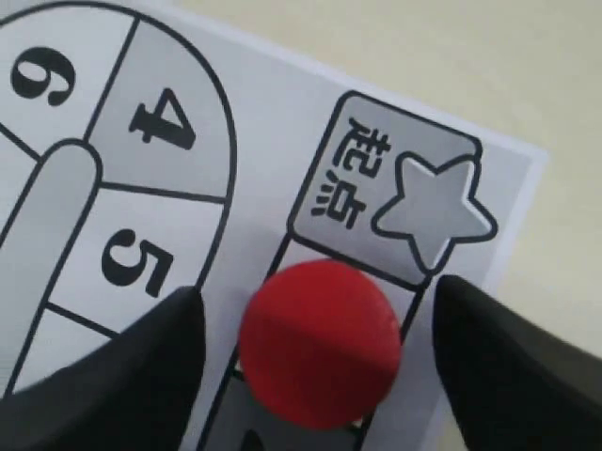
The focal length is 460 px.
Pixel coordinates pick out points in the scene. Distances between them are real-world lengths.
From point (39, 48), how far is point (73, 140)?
1.41 inches

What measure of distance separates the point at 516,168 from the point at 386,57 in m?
0.06

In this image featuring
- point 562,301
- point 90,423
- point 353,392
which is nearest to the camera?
point 90,423

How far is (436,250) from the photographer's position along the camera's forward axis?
15.0 centimetres

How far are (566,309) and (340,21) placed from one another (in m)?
0.12

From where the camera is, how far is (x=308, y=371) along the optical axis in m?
0.10

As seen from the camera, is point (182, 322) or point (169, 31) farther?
point (169, 31)

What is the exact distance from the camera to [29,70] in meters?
0.17

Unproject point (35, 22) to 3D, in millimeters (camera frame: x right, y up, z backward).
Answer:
(-94, 66, -166)

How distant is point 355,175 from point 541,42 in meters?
0.07

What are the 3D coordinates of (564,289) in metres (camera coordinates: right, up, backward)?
(0.083, -0.026, -0.146)

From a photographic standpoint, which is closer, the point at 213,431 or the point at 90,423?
the point at 90,423

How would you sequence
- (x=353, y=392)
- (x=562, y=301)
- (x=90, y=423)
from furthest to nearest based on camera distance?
1. (x=562, y=301)
2. (x=353, y=392)
3. (x=90, y=423)

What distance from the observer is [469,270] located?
14.8cm

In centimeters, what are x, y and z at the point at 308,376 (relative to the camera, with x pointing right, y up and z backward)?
(0.2, -3.5, -9.7)

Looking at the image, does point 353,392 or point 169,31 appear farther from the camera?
point 169,31

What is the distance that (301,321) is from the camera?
0.323 ft

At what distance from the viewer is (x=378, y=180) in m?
0.15

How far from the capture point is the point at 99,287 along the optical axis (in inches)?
6.17

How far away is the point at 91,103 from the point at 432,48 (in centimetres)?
11.8

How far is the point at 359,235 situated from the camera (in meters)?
0.15

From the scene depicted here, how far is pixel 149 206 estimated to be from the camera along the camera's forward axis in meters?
0.16

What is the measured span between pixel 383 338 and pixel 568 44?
0.12 meters
